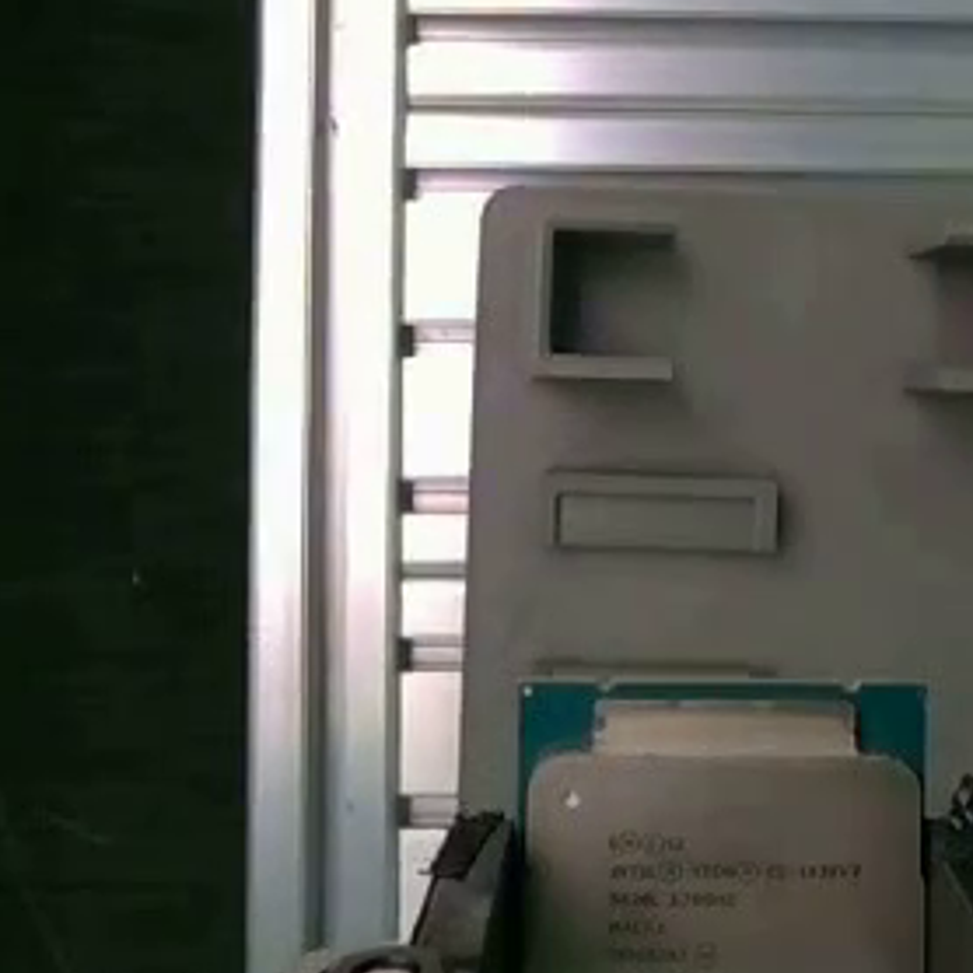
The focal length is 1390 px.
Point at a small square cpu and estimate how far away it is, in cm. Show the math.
Pixel: (726, 834)
Endpoints: (528, 905), (923, 909)
Apparent size = √((923 − 528)² + (909 − 905)²) = 395 px
True size ≈ 4.3 cm
Distance from the camera = focal length × true size / apparent size = 1390 × 4.3 / 395 = 15.1 cm
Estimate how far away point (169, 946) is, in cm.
114.7
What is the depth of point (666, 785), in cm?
14.9
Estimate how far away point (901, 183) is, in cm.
36.0
